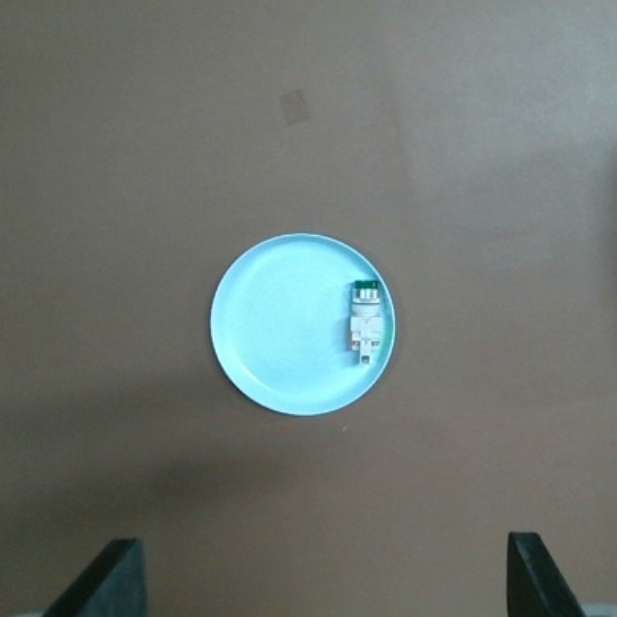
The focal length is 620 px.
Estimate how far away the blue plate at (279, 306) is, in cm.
62.3
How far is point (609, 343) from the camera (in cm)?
63.5
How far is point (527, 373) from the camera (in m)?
0.639
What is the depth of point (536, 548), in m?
0.141
